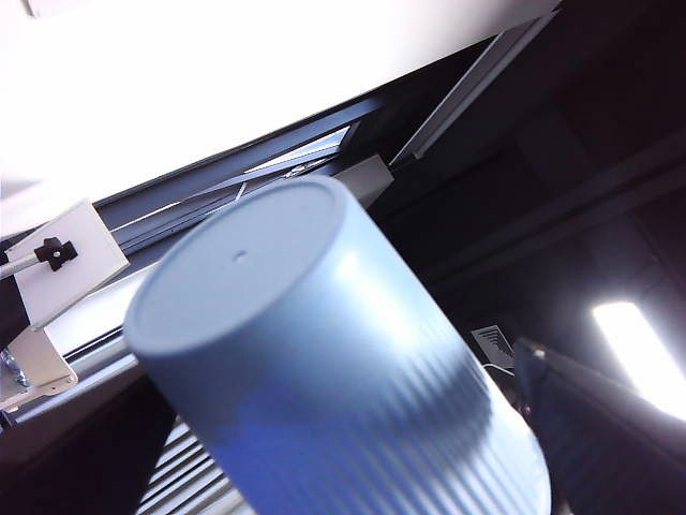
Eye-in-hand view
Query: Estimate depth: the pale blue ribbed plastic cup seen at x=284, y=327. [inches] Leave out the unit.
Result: 3.1
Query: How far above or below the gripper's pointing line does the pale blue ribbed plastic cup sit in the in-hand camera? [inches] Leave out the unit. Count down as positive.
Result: -1.3
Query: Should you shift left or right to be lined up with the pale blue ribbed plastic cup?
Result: left
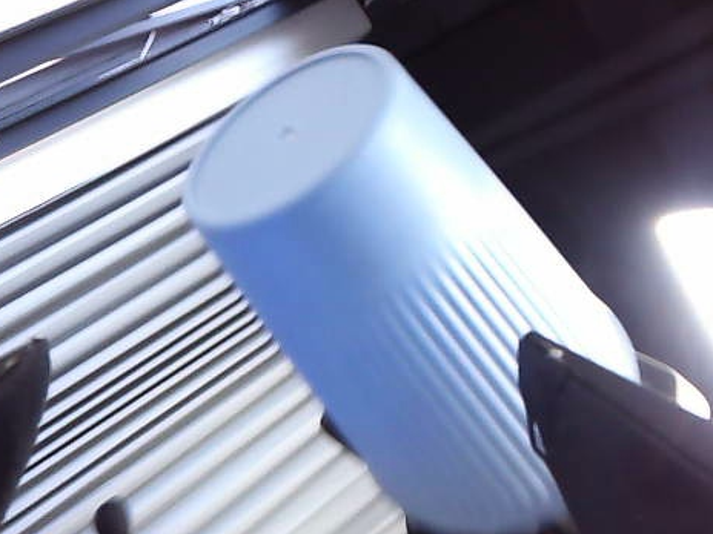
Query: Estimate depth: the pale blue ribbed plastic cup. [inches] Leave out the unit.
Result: 6.9
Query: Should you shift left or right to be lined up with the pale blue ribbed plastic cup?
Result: right
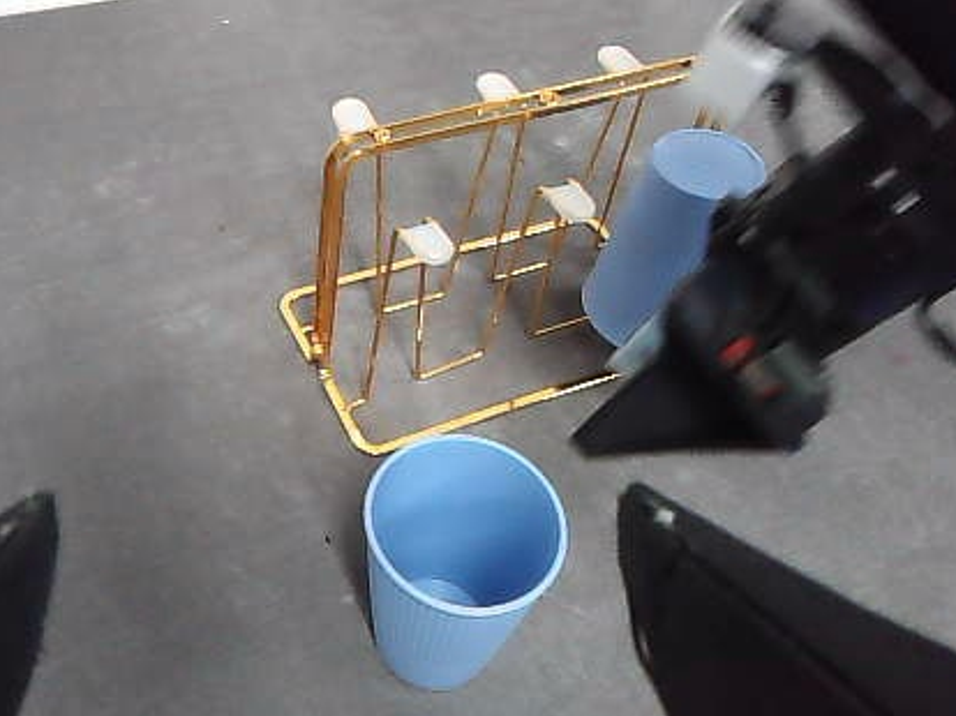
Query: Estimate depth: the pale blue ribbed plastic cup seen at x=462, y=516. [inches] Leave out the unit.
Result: 19.3
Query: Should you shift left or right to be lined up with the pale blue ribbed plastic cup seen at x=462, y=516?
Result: right
